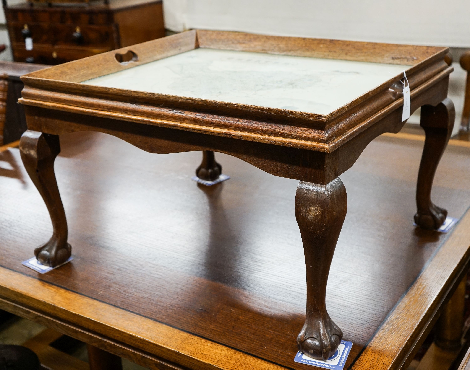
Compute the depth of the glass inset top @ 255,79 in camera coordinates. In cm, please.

161

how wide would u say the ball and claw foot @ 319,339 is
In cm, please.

8

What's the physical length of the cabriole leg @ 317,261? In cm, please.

29

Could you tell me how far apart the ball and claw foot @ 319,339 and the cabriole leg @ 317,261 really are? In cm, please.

14

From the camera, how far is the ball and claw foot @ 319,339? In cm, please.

139

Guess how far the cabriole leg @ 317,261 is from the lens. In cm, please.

136

